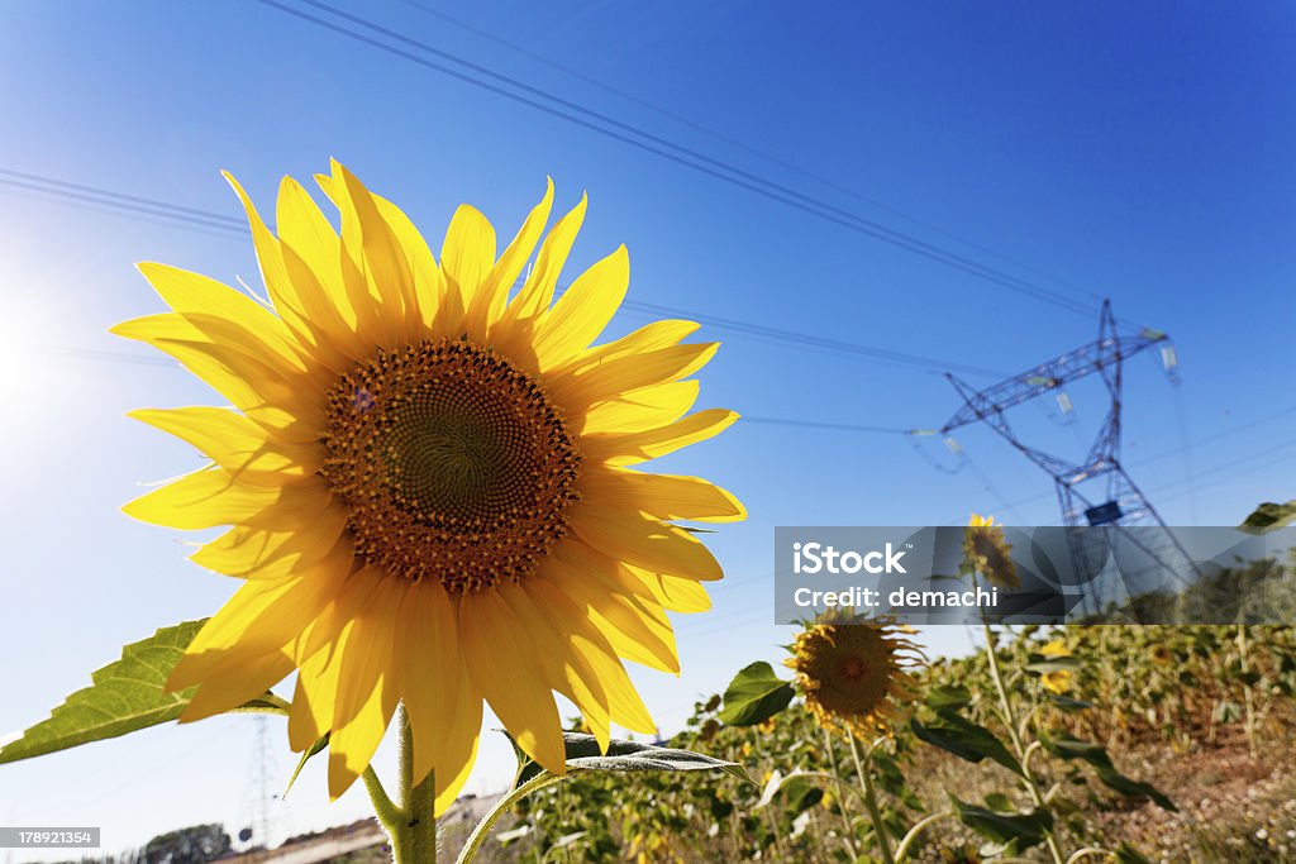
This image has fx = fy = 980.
1. How far should the jaws open to grab the sunflower center disc seen at <449, 464> in centimetres?
roughly 10.0 cm
2. Actual length of the yellow petal seen at <365, 685>, please. Use centimetres.
roughly 7.7 cm
3. To pick up the yellow petal seen at <365, 685>, how wide is it across in centimetres?
roughly 2.1 cm
4. Tell me which of the yellow petal seen at <365, 685> and the sunflower center disc seen at <449, 464> sits nearer to the lens.
the yellow petal
